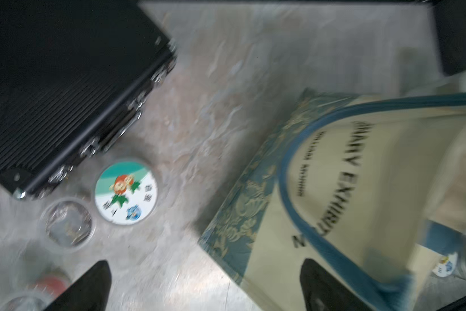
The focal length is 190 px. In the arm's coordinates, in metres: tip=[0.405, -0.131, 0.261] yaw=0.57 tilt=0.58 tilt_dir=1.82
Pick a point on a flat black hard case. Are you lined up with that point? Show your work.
Flat black hard case: pixel (39, 86)
Going straight down, the gripper lands at: (177, 199)
Offset right in the picture ≈ -0.182 m
Offset up in the picture ≈ 0.149 m
Picture right, in the arm's axes = (cos(yaw), sin(yaw)) = (cos(0.57), sin(0.57)) = (0.842, 0.540)
Picture up, in the arm's axes = (-sin(yaw), cos(yaw)) = (-0.540, 0.842)
Move = offset right × picture right + offset up × picture up = -0.182 × (0.842, 0.540) + 0.149 × (-0.540, 0.842) = (-0.234, 0.027) m
New position = tip + move = (0.405, -0.131) + (-0.234, 0.027) = (0.171, -0.104) m
Length of the move = √((-0.234)² + 0.027²) = 0.236 m
Lined up (within 0.02 m)? 0.236 ≥ 0.02, so no
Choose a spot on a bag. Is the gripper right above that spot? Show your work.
Bag: pixel (349, 189)
Going straight down, the gripper lands at: (177, 199)
Offset right in the picture ≈ 0.150 m
Offset up in the picture ≈ 0.026 m
Picture right, in the arm's axes = (cos(yaw), sin(yaw)) = (cos(0.57), sin(0.57)) = (0.842, 0.540)
Picture up, in the arm's axes = (-sin(yaw), cos(yaw)) = (-0.540, 0.842)
Move = offset right × picture right + offset up × picture up = 0.150 × (0.842, 0.540) + 0.026 × (-0.540, 0.842) = (0.112, 0.103) m
New position = tip + move = (0.405, -0.131) + (0.112, 0.103) = (0.517, -0.028) m
Length of the move = √(0.112² + 0.103²) = 0.152 m
Lined up (within 0.02 m)? 0.152 ≥ 0.02, so no
